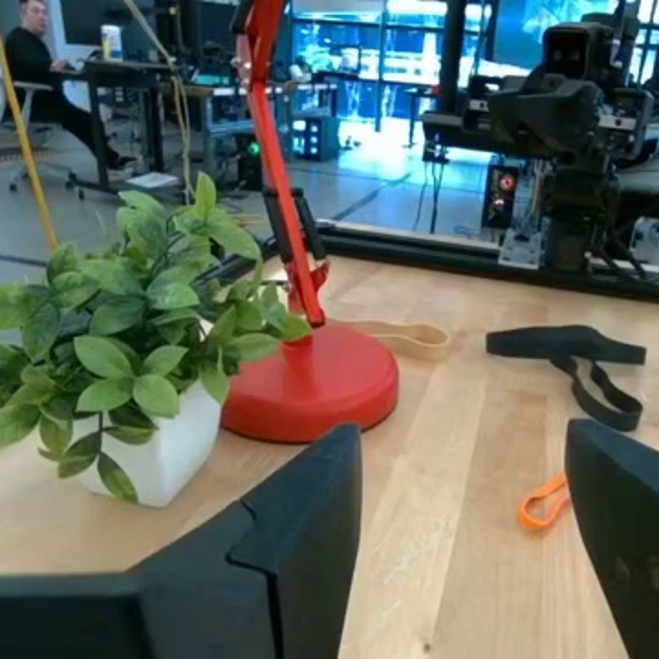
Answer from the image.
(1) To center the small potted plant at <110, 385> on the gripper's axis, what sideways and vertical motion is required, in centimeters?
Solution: 13.7 cm left; 5.0 cm down.
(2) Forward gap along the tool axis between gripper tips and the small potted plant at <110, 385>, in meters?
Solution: 0.133 m.
